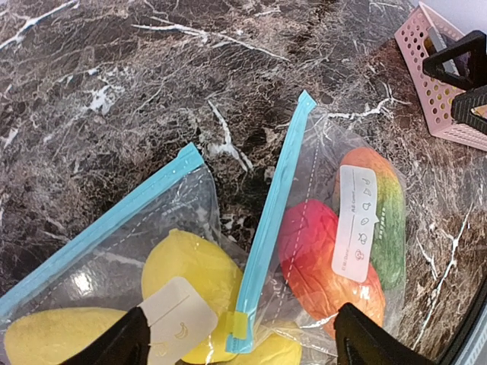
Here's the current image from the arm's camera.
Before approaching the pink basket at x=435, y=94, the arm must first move 272 mm to the right and 88 mm up.
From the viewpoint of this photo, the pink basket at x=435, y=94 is 275 mm away.
